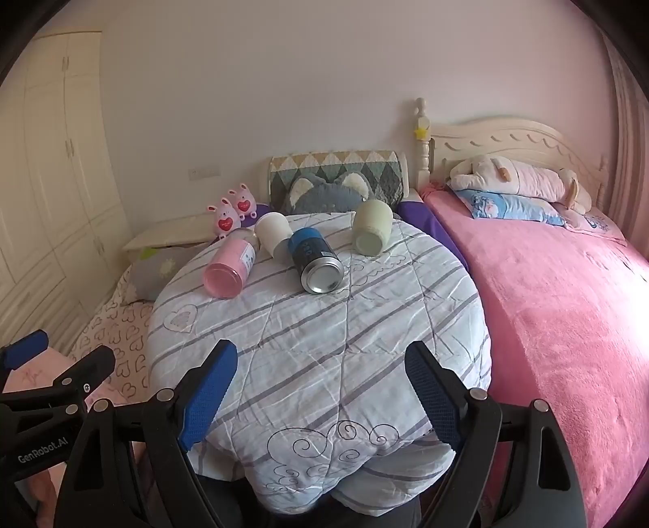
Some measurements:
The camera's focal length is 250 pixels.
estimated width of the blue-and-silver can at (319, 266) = 59 mm
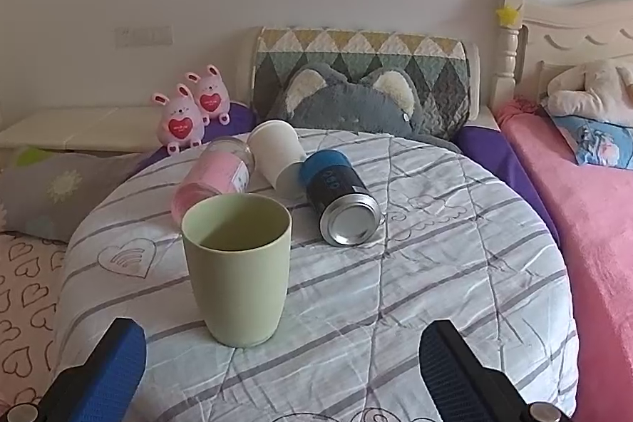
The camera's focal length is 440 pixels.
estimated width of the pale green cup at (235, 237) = 69 mm
